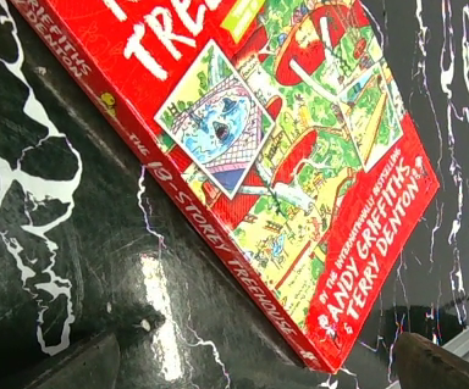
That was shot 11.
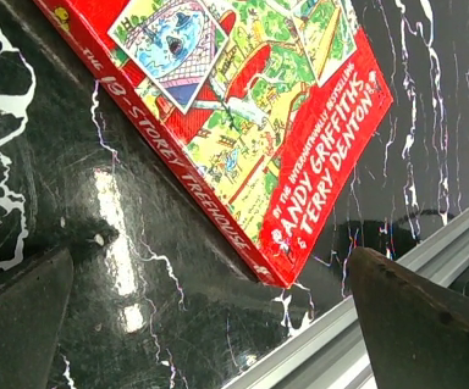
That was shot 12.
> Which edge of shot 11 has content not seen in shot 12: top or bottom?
top
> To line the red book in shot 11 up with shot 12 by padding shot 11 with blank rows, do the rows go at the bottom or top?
bottom
